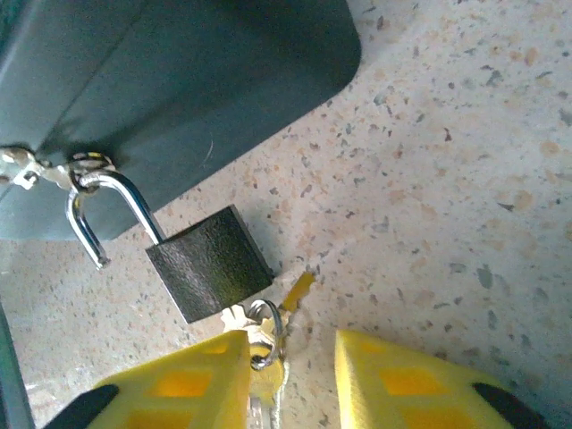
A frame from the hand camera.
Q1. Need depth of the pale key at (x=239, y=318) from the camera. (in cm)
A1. 11.6

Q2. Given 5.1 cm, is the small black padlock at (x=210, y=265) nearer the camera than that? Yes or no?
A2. No.

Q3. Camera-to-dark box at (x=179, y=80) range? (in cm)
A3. 8.2

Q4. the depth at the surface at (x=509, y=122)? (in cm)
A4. 7.7

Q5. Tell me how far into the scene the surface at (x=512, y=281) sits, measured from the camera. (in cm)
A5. 7.4

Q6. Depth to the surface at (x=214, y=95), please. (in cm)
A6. 9.1

